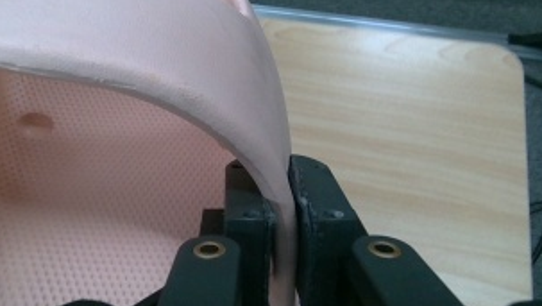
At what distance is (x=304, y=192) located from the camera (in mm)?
85

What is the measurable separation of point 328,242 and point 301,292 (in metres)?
0.015

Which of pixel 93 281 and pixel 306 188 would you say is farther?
pixel 93 281

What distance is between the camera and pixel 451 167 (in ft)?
0.909

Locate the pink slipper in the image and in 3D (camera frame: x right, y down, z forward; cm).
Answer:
[43,160], at (-9.3, 0.3, 15.2)

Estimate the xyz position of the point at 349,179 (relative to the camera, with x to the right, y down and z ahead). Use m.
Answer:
(0.055, 0.019, 0.276)

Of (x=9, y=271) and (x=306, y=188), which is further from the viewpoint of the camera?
(x=9, y=271)

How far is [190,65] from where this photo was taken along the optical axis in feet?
0.254

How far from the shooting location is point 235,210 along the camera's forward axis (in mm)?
77

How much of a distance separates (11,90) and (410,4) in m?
1.309

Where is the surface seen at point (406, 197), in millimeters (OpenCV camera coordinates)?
(91, 30, 267)

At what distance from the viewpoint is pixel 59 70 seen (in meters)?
0.067

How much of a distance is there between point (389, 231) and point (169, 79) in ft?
0.715

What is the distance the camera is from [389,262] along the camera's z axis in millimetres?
68

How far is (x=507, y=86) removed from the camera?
307 mm

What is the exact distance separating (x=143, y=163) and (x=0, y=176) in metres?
0.055

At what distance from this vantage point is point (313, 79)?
1.049 ft

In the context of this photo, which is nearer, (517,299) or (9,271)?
(9,271)
